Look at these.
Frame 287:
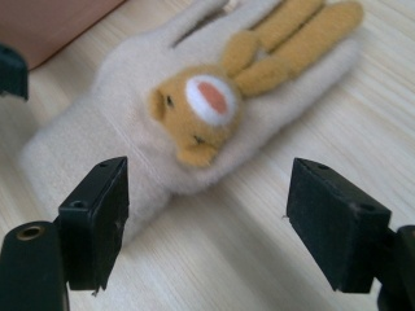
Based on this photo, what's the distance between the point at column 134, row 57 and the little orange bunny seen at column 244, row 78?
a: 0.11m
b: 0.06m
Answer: b
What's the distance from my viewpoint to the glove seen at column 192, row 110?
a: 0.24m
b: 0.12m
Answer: b
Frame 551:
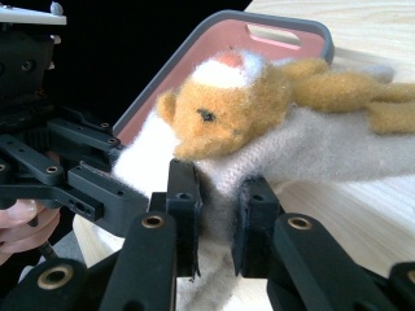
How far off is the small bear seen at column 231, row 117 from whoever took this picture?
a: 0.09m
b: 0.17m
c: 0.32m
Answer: a
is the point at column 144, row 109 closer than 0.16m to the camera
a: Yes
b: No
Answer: b
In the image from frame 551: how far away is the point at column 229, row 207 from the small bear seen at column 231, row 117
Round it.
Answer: 0.03m
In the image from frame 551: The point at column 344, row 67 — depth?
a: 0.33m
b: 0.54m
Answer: a
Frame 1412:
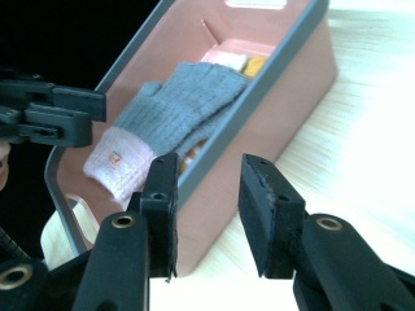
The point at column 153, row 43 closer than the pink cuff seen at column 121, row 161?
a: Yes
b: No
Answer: b
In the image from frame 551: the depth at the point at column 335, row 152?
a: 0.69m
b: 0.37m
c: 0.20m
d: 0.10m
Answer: d
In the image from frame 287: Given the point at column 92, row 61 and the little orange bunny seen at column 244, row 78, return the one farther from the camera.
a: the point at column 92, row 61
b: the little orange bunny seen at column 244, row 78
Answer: a
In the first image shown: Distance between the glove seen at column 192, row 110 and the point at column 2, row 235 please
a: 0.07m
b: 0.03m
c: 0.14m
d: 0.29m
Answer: c
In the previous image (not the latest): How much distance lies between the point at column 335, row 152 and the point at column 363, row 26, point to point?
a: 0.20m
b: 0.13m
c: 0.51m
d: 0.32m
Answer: d
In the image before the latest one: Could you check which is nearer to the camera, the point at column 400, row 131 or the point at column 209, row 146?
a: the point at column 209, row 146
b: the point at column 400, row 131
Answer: a
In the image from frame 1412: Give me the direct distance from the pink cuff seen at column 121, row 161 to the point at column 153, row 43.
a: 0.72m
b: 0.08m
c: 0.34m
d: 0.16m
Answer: d
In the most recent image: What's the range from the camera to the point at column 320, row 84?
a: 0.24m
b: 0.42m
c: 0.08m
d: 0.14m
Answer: a
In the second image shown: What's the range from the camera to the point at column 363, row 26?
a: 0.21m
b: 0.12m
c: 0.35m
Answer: c
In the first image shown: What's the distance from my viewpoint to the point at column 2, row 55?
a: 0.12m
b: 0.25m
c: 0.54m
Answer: a
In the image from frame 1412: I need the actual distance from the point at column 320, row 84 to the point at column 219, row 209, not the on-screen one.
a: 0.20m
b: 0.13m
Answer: b
